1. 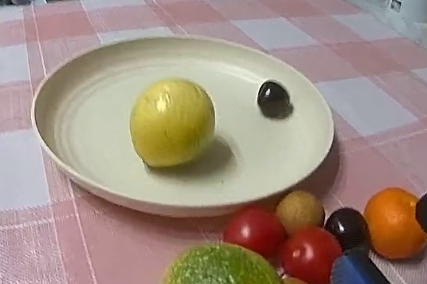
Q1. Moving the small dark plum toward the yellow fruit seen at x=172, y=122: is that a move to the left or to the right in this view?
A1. left

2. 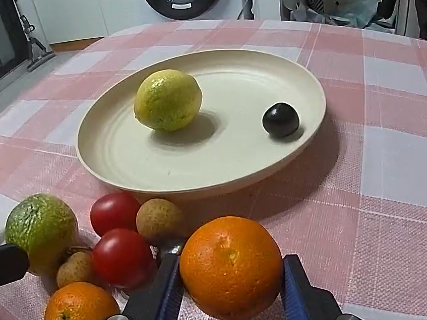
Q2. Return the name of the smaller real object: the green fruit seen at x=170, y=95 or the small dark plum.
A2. the small dark plum

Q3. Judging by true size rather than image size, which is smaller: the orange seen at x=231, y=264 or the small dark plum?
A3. the small dark plum

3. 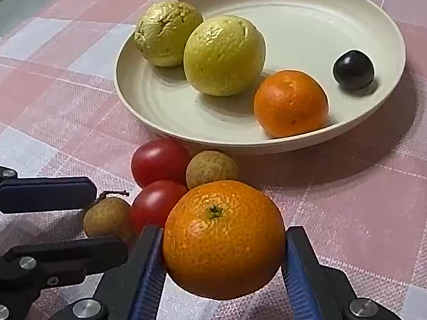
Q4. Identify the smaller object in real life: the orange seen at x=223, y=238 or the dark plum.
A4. the dark plum

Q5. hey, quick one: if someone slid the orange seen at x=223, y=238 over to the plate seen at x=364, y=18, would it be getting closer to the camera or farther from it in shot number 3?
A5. farther

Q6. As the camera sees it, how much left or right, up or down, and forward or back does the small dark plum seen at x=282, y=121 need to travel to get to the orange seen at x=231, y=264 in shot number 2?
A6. left: 35 mm / down: 73 mm / back: 107 mm

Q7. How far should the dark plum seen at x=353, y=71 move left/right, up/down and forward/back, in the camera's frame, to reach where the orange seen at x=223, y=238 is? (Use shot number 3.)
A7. left: 78 mm / down: 73 mm / back: 111 mm

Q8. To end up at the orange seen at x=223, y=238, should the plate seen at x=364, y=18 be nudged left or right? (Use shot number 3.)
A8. left

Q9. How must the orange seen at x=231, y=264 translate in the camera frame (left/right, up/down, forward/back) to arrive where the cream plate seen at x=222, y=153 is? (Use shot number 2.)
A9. left: 6 mm / up: 52 mm / forward: 116 mm

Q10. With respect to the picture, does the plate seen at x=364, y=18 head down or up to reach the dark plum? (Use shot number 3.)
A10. down

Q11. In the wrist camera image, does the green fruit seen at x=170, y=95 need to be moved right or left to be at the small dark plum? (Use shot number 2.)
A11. right

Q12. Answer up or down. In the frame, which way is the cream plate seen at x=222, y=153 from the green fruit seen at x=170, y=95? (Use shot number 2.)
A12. down

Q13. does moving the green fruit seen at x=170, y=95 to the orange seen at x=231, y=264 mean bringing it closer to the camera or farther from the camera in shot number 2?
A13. closer

